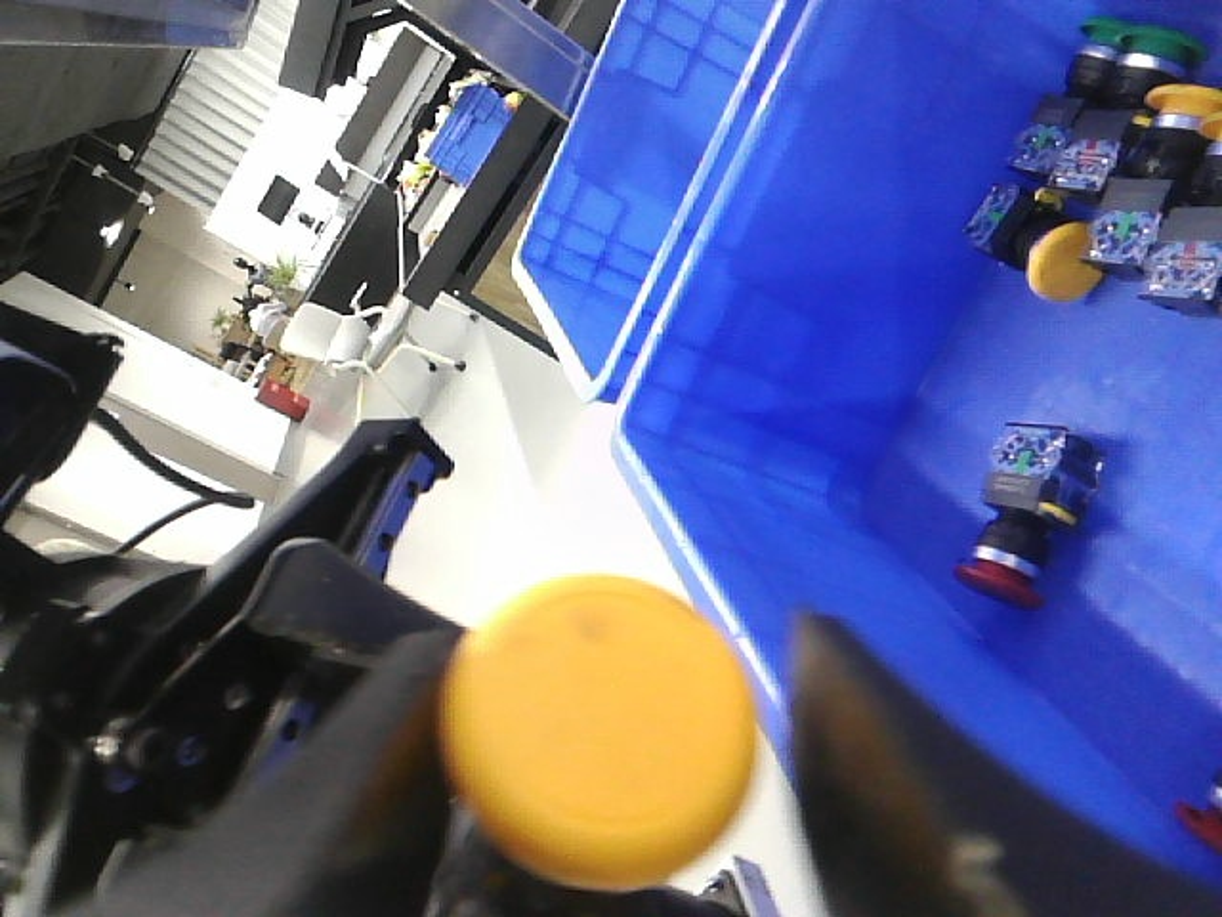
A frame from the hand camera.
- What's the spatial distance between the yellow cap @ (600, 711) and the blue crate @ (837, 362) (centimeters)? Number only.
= 45.2
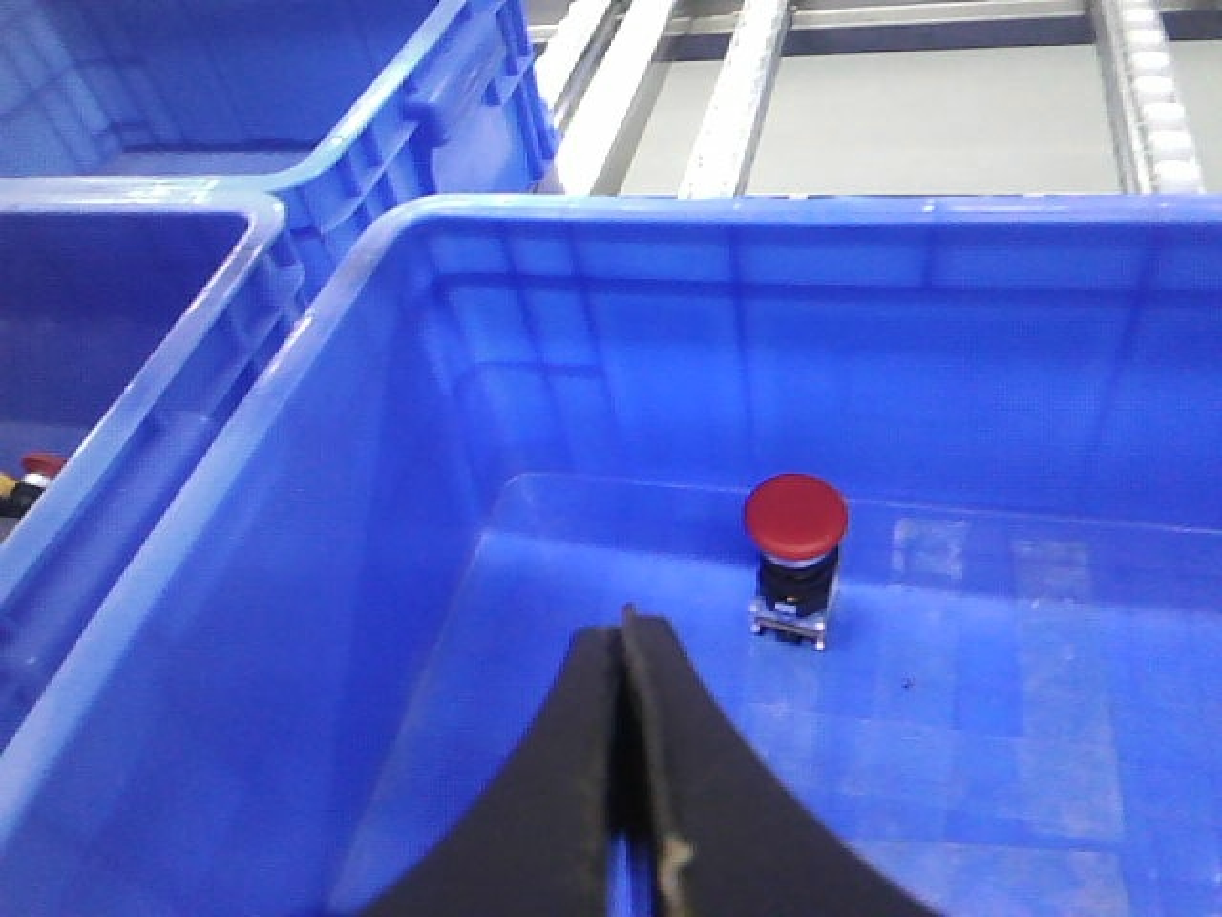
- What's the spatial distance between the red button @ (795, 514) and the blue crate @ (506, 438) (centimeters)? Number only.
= 16.4
